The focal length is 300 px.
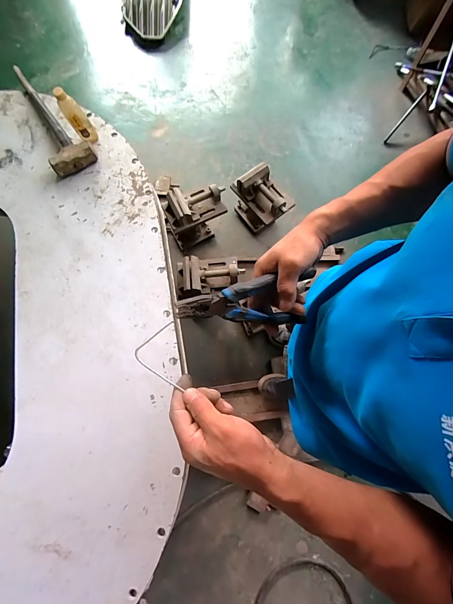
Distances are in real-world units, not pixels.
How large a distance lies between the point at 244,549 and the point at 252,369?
0.735 meters

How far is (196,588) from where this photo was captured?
1.175 m

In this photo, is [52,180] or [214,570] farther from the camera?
[214,570]

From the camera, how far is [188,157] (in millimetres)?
1764

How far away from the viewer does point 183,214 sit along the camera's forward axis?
127.5 centimetres

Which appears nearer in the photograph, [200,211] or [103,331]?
[103,331]

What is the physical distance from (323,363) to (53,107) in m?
1.323

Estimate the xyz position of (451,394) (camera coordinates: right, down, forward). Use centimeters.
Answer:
(14.9, 6.1, 19.7)

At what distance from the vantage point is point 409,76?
1.649 metres

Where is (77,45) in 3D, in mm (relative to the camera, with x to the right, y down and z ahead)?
(-945, -1631, 1888)

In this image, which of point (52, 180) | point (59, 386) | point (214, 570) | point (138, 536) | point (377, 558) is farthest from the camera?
point (214, 570)

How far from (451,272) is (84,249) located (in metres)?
1.018

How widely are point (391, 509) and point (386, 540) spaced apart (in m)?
0.033

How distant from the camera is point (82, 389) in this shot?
871mm

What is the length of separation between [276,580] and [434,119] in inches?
89.62

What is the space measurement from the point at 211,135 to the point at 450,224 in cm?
183.7

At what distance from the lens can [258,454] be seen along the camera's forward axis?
29.2 cm

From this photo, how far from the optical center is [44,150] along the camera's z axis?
1.070 m

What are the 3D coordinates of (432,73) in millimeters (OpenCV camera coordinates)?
(1072, -1191, 1549)

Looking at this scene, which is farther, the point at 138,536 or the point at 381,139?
the point at 381,139

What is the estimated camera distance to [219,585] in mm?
1163

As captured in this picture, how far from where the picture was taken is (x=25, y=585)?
0.755 meters

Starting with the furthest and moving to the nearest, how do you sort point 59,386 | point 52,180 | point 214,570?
1. point 214,570
2. point 52,180
3. point 59,386
